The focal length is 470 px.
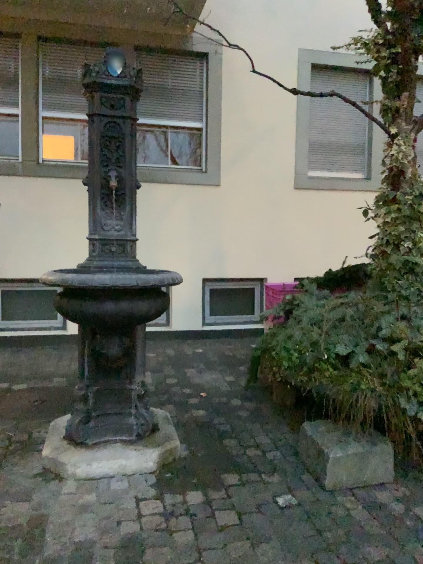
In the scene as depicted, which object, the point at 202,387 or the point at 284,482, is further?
the point at 202,387

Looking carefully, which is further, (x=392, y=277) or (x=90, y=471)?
(x=392, y=277)

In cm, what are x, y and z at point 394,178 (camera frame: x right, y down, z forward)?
(124, -66, 316)

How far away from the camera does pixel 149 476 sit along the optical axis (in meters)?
2.33

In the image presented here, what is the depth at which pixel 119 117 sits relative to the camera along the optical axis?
2514 mm

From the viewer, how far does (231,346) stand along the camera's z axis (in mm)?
4895

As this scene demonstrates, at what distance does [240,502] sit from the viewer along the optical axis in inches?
84.3

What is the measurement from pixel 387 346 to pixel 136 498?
1.47 metres

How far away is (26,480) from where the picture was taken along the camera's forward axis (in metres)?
2.27

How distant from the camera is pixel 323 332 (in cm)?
279

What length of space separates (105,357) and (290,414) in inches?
56.6

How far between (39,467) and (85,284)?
1.05 meters

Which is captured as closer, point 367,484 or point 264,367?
point 367,484

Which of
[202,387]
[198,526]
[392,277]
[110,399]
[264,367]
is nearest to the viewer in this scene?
[198,526]

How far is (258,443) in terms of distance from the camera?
108 inches

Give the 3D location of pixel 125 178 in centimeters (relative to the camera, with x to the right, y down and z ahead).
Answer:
(-45, -52, 250)

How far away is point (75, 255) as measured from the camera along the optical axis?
15.9 feet

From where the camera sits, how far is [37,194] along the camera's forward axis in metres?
4.76

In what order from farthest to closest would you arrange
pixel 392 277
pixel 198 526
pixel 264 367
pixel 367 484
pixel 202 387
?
pixel 202 387
pixel 264 367
pixel 392 277
pixel 367 484
pixel 198 526

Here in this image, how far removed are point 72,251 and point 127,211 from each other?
2.48 m

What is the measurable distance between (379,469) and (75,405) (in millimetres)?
1600

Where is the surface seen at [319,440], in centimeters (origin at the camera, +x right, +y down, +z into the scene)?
(55, 83, 238)

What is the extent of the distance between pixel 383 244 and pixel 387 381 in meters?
1.15
